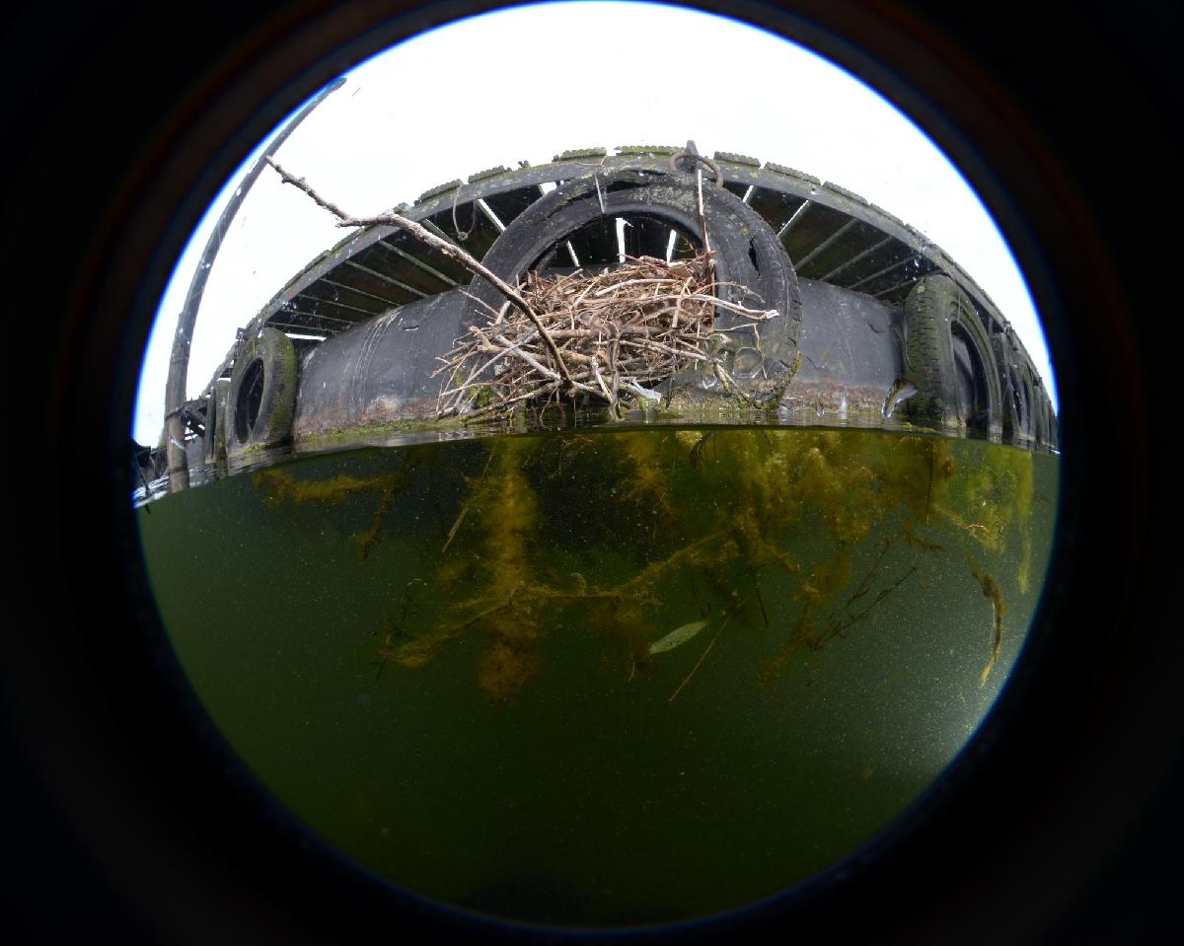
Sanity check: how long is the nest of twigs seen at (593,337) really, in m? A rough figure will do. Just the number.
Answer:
0.6
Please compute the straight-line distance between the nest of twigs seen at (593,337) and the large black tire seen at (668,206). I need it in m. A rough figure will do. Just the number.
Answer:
0.3
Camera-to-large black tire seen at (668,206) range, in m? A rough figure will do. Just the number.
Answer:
1.4
